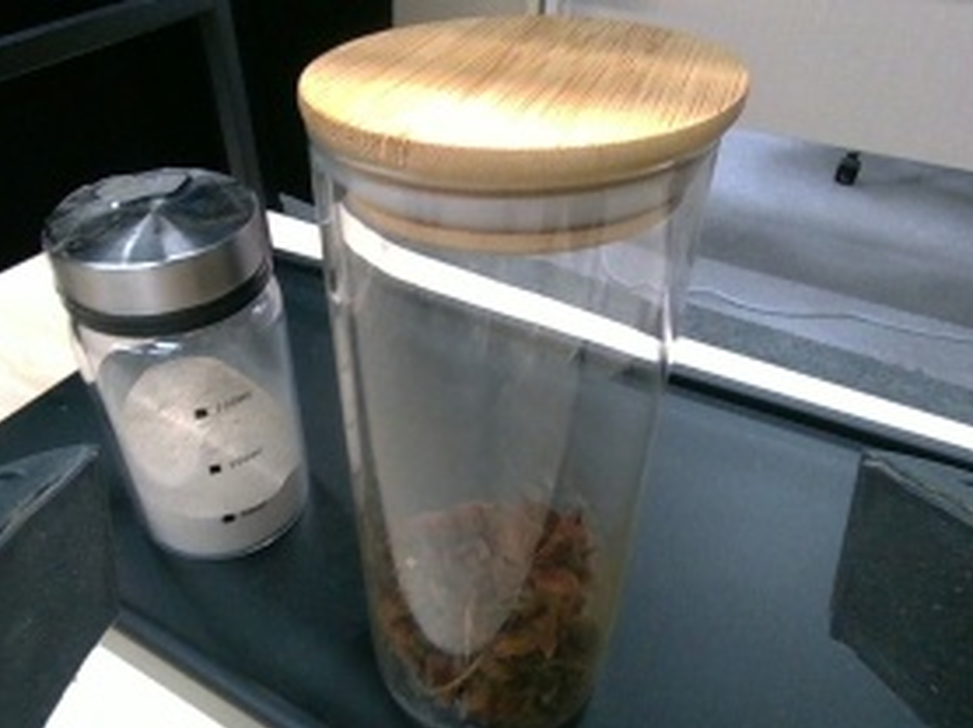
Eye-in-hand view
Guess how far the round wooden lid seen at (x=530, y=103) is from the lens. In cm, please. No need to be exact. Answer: 10 cm
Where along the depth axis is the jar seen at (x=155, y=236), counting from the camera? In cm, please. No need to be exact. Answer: 18 cm
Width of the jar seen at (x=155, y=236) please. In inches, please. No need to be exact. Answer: 2 in
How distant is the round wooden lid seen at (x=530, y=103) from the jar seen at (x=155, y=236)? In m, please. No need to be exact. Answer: 0.11 m
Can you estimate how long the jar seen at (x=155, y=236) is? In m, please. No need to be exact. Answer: 0.12 m
